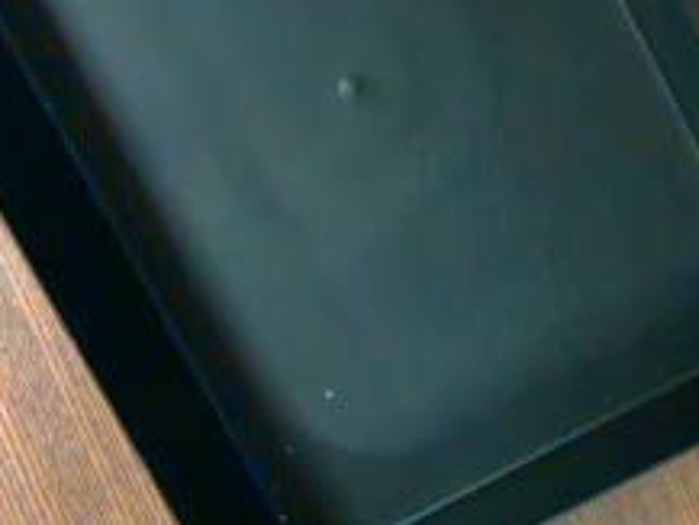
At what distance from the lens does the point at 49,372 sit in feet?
1.146

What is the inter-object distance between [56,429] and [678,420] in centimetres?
19.1

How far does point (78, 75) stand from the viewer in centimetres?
34.1

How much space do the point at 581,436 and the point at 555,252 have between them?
0.057 metres

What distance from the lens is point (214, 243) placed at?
335 millimetres

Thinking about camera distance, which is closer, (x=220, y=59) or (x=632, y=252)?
(x=632, y=252)

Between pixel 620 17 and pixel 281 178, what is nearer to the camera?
pixel 620 17

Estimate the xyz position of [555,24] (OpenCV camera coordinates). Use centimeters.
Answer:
(6.1, -7.1, 31.0)

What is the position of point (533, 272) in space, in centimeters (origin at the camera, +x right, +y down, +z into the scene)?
(5.6, 0.3, 31.5)

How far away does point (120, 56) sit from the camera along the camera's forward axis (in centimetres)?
33.8

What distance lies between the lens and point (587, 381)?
0.314m

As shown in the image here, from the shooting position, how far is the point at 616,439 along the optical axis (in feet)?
1.010

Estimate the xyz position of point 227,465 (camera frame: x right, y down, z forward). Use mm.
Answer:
(-35, 62, 332)

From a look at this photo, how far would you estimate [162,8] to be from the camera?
13.16 inches

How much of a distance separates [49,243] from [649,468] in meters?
0.182

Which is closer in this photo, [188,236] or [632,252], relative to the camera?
[632,252]

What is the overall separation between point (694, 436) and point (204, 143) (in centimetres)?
17.0

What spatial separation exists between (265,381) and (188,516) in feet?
0.153

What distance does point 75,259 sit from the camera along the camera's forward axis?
0.330 m

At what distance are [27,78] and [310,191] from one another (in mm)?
90

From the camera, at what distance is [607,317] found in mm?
311
